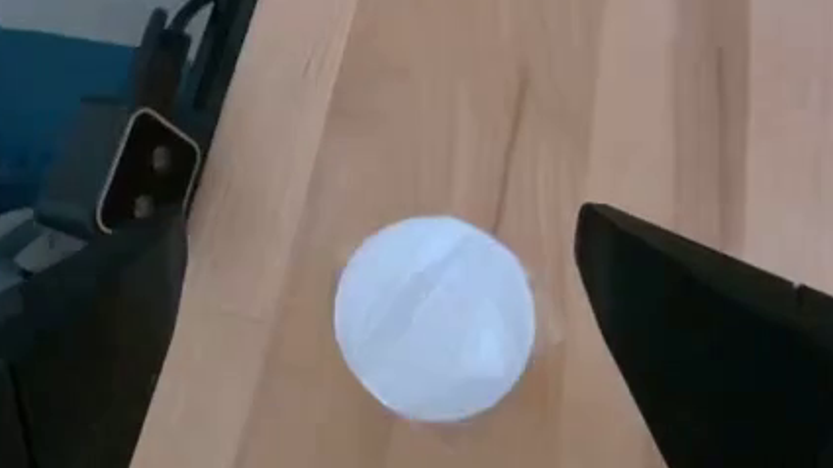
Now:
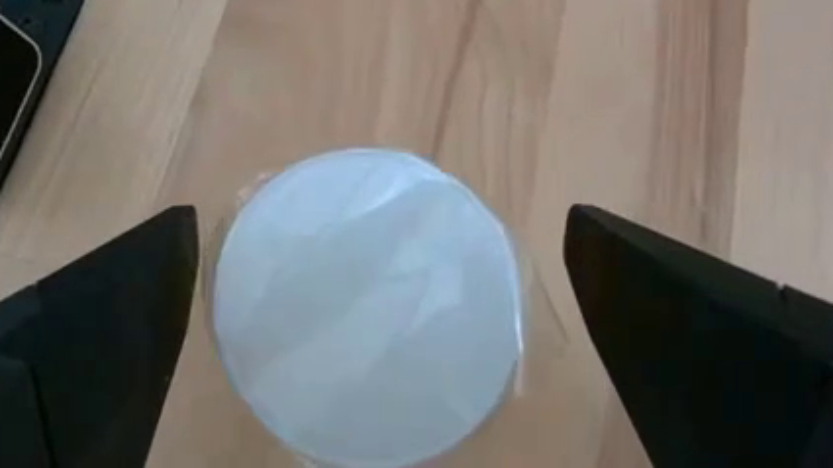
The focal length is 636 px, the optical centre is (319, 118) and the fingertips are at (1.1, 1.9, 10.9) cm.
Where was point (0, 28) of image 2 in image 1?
[176, 139]
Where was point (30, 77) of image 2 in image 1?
[192, 169]
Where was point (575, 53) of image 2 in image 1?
[607, 118]
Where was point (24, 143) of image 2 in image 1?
[190, 218]
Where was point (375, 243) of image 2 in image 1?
[436, 289]
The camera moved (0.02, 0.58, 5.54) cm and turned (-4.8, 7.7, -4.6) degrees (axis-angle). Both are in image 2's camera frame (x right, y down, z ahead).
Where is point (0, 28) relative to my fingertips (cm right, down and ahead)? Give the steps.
Same point in image 1: (176, 139)
Lens distortion: small
Corrected for the turn = (176, 139) rotated by (4.8, -7.7, 4.6) degrees = (83, 70)
Disparity in x = 83 - 0 = 83 px
Pixels from centre = 83 - 319 = -236 px
Depth = (focal length * move right - pixels from centre * move ahead) / disparity = (636 * 0.02 - (-236) * 5.54) / 83 = (12.72 - (-1307.44)) / 83 = 1320.16 / 83 = 15.9 cm
Right of the camera = (x - centre x) * depth / focal length = (0 - 319) * 15.9 / 636 = -8.0 cm
Down from the camera = (y - centre y) * depth / focal length = (28 - 118) * 15.9 / 636 = -2.2 cm
From the fingertips = (right, down, depth) - fingertips = (-8.0, -2.2, 15.9) - (1.1, 1.9, 10.9) = (-9.1, -4.1, 5.0) cm
Between the fingers? no
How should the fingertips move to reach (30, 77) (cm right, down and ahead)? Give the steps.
Same point in image 1: (192, 169)
Lens distortion: small
Corrected for the turn = (192, 169) rotated by (4.8, -7.7, 4.6) degrees = (99, 102)
Disparity in x = 99 - 30 = 69 px
Pixels from centre = 99 - 319 = -220 px
Depth = (focal length * move right - pixels from centre * move ahead) / disparity = (636 * 0.02 - (-220) * 5.54) / 69 = (12.72 - (-1218.8)) / 69 = 1231.52 / 69 = 17.8 cm
Right of the camera = (x - centre x) * depth / focal length = (30 - 319) * 17.8 / 636 = -8.1 cm
Down from the camera = (y - centre y) * depth / focal length = (77 - 118) * 17.8 / 636 = -1.1 cm
From the fingertips = (right, down, depth) - fingertips = (-8.1, -1.1, 17.8) - (1.1, 1.9, 10.9) = (-9.2, -3.0, 6.9) cm
Between the fingers? no
